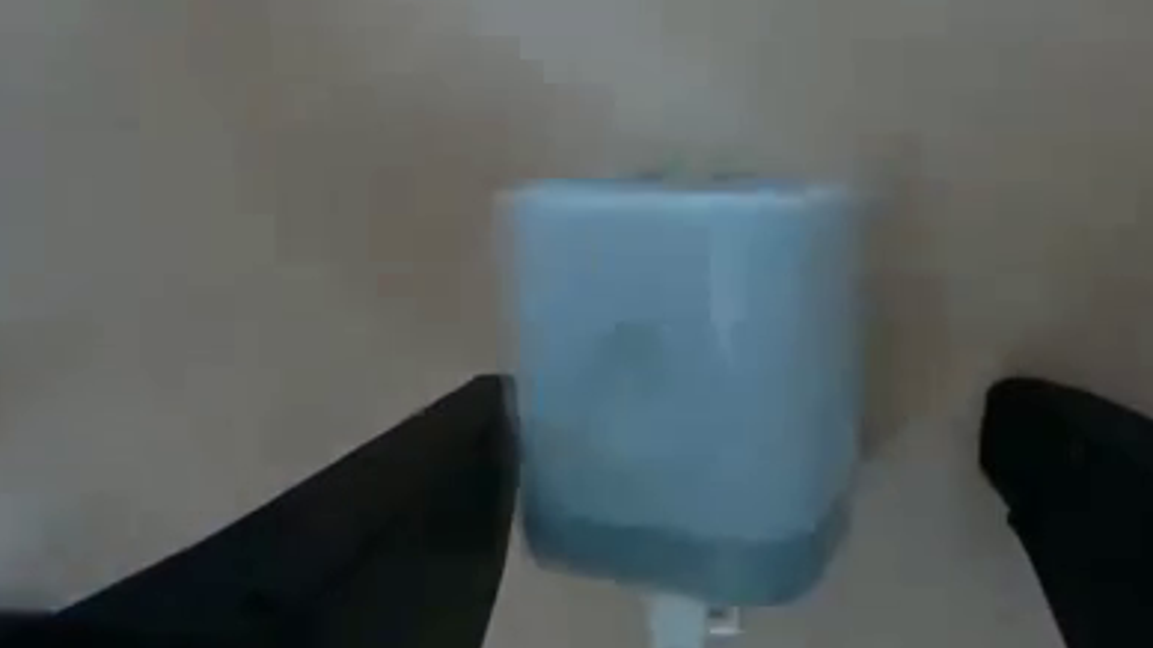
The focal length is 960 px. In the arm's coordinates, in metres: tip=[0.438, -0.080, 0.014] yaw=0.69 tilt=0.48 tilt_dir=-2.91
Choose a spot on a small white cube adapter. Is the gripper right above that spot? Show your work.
Small white cube adapter: pixel (679, 402)
Going straight down, the gripper lands at: (763, 401)
Error right in the picture ≈ -0.002 m
Error up in the picture ≈ 0.005 m
Picture right, in the arm's axes = (cos(yaw), sin(yaw)) = (cos(0.69), sin(0.69)) = (0.771, 0.637)
Picture up, in the arm's axes = (-sin(yaw), cos(yaw)) = (-0.637, 0.771)
Move = error right * picture right + error up * picture up = -0.002 * (0.771, 0.637) + 0.005 * (-0.637, 0.771) = (-0.005, 0.003) m
Target = tip + move = (0.438, -0.080) + (-0.005, 0.003) = (0.433, -0.077) m
Length of the move = sqrt((-0.005)^2 + 0.003^2) = 0.006 m
Lined up (within 0.02 m)? 0.006 < 0.02, so yes
